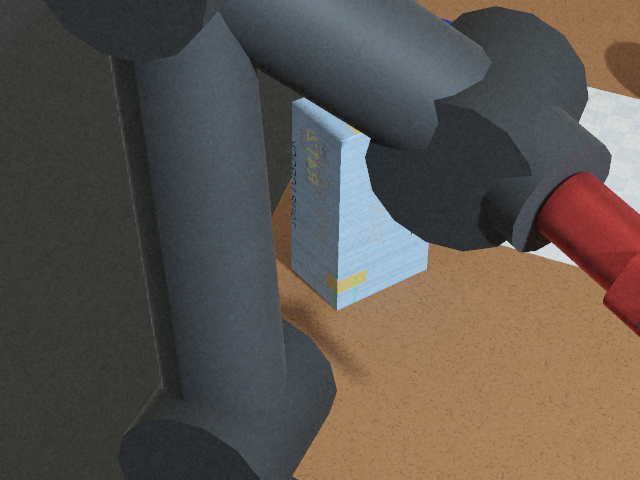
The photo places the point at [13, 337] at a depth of 8.0 feet.
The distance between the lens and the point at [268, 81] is 9.7 feet.
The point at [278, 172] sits 9.0 feet from the camera.
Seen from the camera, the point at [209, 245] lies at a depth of 3.1 feet.
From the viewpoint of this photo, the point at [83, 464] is 7.3 feet away.
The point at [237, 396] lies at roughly 3.3 feet from the camera.
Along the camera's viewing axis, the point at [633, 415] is 4.2 feet out.
